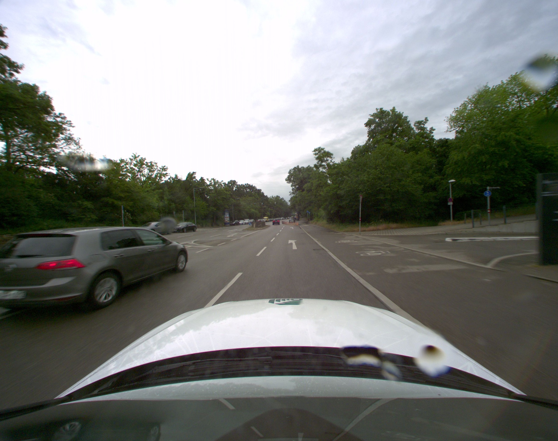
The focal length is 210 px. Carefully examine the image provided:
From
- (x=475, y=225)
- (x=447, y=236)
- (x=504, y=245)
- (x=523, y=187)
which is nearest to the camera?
(x=504, y=245)

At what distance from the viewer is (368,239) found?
13309 mm

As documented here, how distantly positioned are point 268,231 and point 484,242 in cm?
2144

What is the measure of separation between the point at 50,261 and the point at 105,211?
27.3 m

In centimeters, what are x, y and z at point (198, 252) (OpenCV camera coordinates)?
(-426, 164, 1053)

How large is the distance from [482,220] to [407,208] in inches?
260

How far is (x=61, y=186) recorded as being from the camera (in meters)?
22.9

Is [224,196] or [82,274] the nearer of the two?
[82,274]

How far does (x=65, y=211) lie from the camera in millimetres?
21557

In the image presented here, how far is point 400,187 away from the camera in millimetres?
19288

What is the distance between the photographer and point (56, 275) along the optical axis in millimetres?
2950

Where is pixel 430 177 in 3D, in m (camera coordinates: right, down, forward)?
(17.21, -4.84, 24.34)

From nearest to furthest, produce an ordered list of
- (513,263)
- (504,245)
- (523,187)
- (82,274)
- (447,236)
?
(82,274)
(513,263)
(504,245)
(447,236)
(523,187)

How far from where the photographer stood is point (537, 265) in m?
4.83

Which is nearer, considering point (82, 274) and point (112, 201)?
point (82, 274)

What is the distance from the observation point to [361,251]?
8.84 m

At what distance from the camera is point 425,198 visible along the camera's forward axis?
2280cm

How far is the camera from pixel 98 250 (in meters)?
3.80

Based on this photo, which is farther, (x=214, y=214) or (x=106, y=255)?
(x=214, y=214)

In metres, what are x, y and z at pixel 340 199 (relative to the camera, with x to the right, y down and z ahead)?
(6.79, -2.25, 24.74)

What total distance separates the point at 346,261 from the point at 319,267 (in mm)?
1200

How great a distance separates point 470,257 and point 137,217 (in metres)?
35.8

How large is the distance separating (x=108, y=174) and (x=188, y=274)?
2677 centimetres
